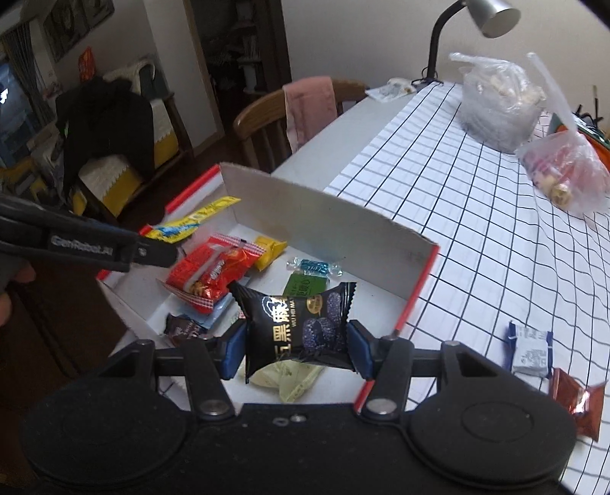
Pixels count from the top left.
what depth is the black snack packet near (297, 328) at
Roughly 0.123 m
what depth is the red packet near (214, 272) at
Roughly 0.294 m
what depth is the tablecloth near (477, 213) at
Roughly 0.385 m
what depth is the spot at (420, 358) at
Roughly 0.084 m
